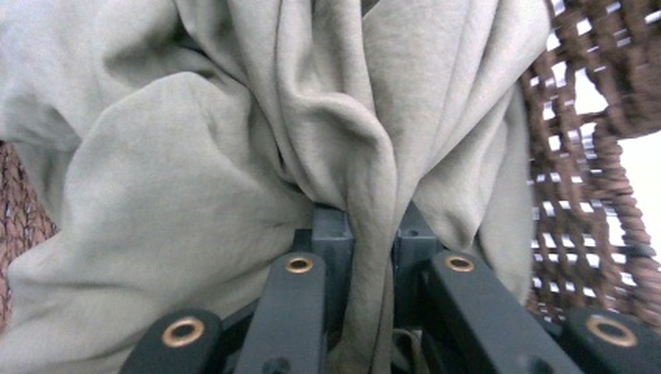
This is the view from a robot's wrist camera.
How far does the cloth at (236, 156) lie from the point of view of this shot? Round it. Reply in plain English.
Depth: 9cm.

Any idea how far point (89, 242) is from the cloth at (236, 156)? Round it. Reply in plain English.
Around 4cm, point to point.

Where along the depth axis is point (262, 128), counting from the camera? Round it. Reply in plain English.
The depth is 9cm.

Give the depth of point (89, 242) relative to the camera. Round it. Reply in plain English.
It's 9cm away.

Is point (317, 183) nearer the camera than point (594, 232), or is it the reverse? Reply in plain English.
Point (317, 183) is nearer.

